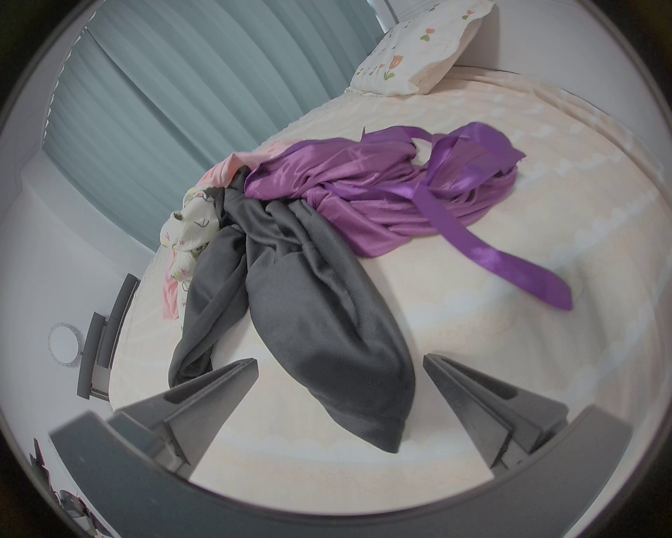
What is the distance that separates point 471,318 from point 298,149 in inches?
8.85

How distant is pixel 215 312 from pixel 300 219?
121 mm

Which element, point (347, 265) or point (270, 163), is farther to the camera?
point (270, 163)

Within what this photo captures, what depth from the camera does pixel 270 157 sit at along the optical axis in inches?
8.50

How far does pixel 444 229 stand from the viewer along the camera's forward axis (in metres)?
0.113

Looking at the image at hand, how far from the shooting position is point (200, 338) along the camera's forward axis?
5.48 inches

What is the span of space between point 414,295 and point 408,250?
3.7 centimetres

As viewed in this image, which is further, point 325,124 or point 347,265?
point 325,124

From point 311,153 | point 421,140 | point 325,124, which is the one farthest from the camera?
point 325,124

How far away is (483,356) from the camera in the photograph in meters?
0.077

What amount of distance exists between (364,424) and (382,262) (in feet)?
0.360

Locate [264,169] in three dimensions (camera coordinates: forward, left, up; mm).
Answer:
(188, 83, 117)

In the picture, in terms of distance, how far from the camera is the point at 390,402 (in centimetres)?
8.3

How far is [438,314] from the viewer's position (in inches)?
3.98

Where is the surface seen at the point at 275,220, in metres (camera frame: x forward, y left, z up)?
(0.175, 0.060, 0.049)

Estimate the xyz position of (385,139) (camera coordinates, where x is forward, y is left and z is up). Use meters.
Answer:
(0.168, -0.055, 0.140)

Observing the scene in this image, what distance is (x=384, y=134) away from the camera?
0.594 ft

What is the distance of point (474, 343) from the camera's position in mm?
83

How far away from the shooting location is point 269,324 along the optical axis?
14.2cm

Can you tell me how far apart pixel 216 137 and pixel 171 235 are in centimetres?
145.9

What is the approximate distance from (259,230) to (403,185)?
0.147 m

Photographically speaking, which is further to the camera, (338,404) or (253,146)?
(253,146)

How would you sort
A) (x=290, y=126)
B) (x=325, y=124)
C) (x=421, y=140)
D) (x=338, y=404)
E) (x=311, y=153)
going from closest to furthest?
(x=338, y=404) < (x=311, y=153) < (x=421, y=140) < (x=325, y=124) < (x=290, y=126)
